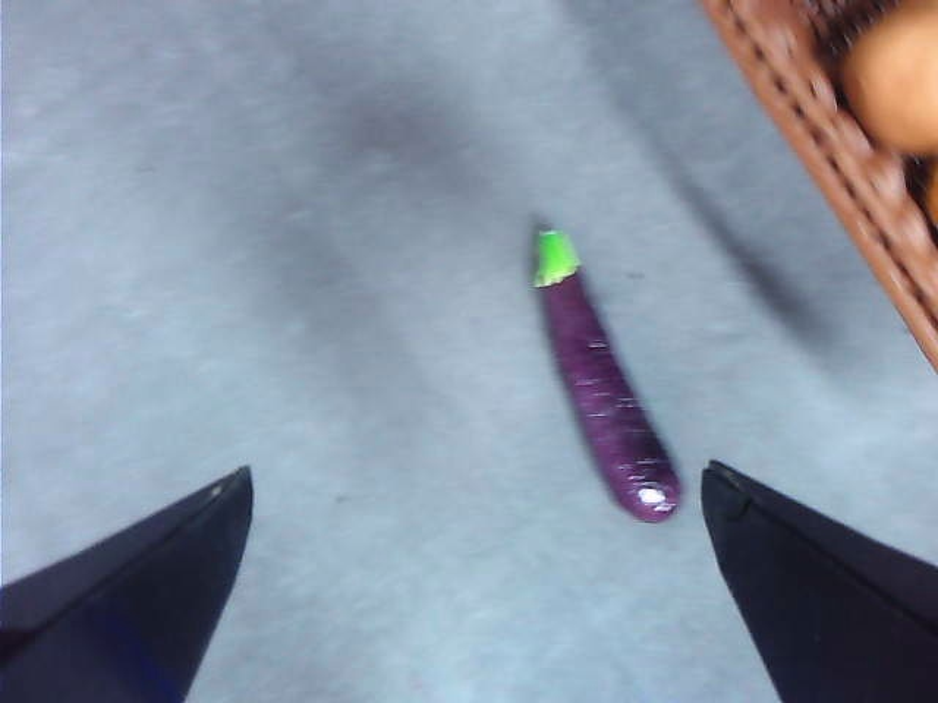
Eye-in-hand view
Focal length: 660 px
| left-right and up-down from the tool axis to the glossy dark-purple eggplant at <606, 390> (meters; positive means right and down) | (0.069, 0.076) |
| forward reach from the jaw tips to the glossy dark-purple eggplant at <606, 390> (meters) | 0.220 |
